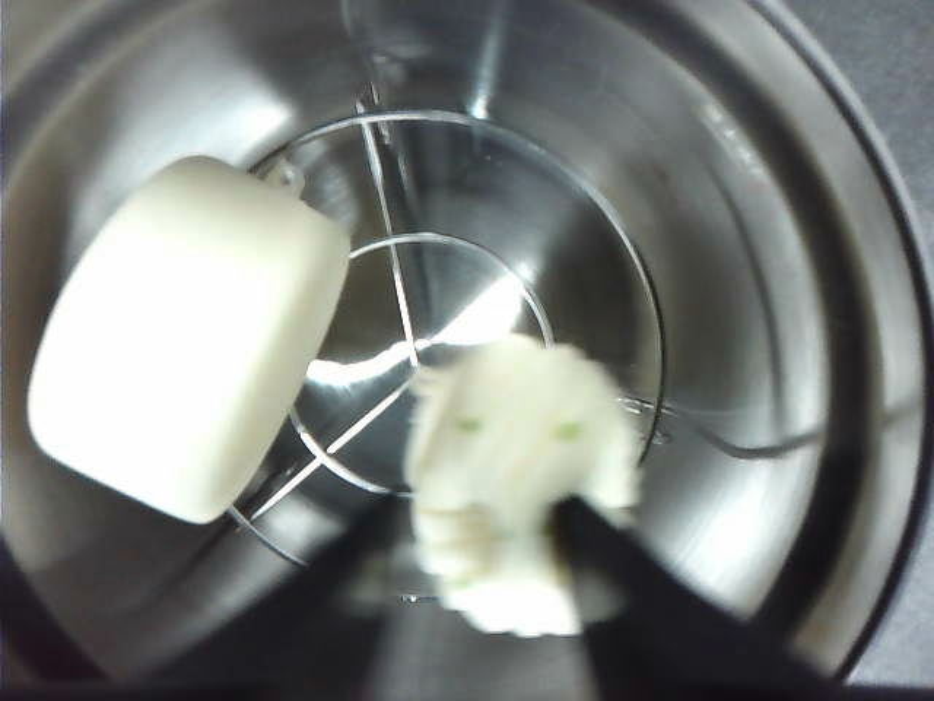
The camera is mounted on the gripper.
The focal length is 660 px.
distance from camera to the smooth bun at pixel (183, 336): 10 centimetres
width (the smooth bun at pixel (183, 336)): 4 centimetres
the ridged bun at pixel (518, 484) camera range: 11 centimetres
